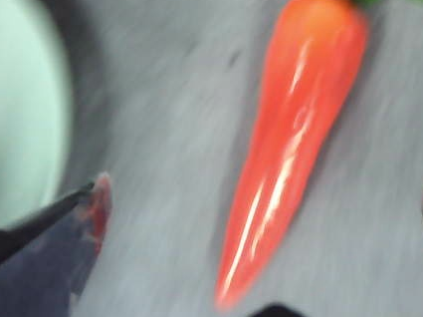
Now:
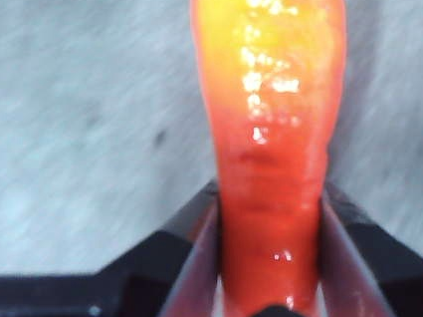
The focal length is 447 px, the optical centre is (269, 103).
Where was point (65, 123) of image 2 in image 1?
[173, 47]
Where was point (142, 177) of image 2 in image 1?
[220, 83]
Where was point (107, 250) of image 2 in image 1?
[196, 127]
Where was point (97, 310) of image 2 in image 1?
on the gripper
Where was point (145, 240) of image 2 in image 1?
on the gripper
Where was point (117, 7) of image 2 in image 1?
out of view
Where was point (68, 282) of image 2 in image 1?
on the gripper
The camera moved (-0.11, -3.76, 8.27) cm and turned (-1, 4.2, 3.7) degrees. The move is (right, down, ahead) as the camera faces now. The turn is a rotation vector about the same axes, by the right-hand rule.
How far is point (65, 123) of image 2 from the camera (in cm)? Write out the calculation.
In image 1: (173, 47)
Lens distortion: small
With the camera's turn undone = (173, 47) rotated by (1, -4.2, -3.7) degrees = (134, 45)
Disparity in y = 45 − 123 = -78 px
Pixels from centre = 45 − 103 = -58 px
Depth = (focal length × move down − pixels from centre × move ahead) ÷ disparity = (447 × (-3.76) − (-58) × 8.27) ÷ (-78) = (-1680.72 − (-479.66)) ÷ (-78) = -1201.06 ÷ (-78) = 15.4 cm
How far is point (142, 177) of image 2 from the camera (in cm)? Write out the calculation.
In image 1: (220, 83)
Lens distortion: small
With the camera's turn undone = (220, 83) rotated by (1, -4.2, -3.7) degrees = (185, 79)
Disparity in y = 79 − 177 = -98 px
Pixels from centre = 79 − 103 = -24 px
Depth = (focal length × move down − pixels from centre × move ahead) ÷ disparity = (447 × (-3.76) − (-24) × 8.27) ÷ (-98) = (-1680.72 − (-198.48)) ÷ (-98) = -1482.24 ÷ (-98) = 15.1 cm
